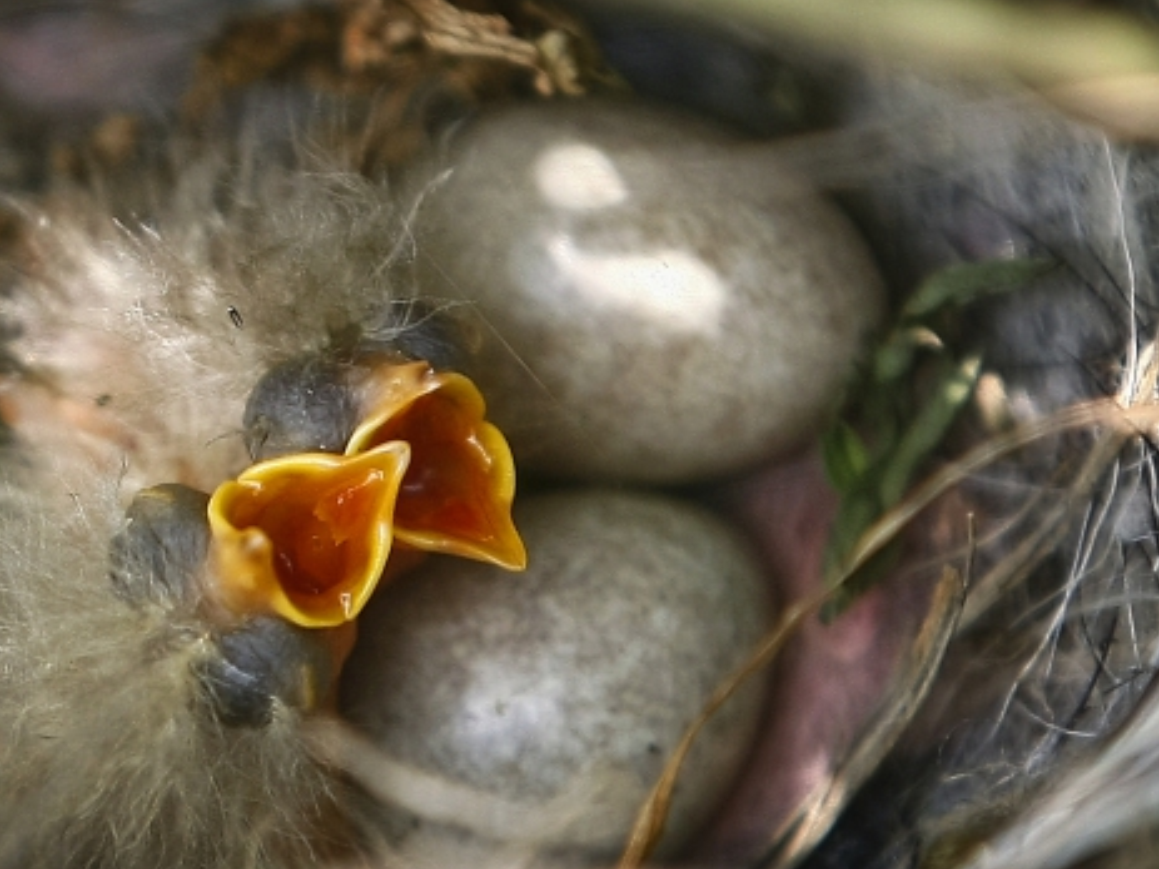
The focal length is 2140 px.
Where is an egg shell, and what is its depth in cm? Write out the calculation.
Position in the image: (647, 291)
Edge pixels: (431, 191), (842, 381)
Size in the image = √((842 − 431)² + (381 − 191)²) = 453 px
True size ≈ 2.0 cm
Depth = focal length × true size / size in the image = 2140 × 2.0 / 453 = 9.4 cm
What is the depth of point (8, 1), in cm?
10.7
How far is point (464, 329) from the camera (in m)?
0.094
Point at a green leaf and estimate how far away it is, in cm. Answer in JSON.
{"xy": [927, 429], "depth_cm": 9.8}
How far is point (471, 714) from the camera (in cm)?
9.1
